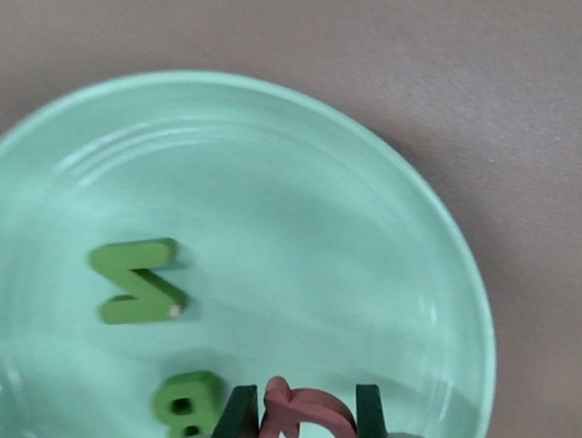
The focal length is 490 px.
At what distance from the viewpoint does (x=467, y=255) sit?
0.147m

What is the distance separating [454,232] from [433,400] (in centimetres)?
6.7

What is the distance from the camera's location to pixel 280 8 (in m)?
0.170

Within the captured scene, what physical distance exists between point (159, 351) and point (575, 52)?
185mm

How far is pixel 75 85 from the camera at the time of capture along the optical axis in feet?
0.611

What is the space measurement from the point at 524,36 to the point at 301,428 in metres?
0.161

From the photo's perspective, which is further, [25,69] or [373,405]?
[25,69]

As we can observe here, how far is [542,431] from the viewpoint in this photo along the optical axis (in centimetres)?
18.0

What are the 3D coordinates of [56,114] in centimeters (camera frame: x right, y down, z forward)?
(-7.3, -3.3, 16.2)

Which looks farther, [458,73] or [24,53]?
[24,53]

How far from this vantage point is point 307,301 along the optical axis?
0.181m

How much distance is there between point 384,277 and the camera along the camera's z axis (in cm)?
17.3

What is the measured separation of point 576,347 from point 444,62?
0.116m

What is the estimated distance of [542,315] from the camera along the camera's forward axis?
0.173 metres

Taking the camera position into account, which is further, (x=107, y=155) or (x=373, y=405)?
(x=107, y=155)

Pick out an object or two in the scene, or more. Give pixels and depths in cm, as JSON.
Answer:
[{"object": "round light-green plastic plate", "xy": [348, 219], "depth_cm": 17.2}]

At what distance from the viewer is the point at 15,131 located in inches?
6.46

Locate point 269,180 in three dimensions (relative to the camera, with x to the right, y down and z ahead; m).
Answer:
(-0.007, -0.013, 0.175)
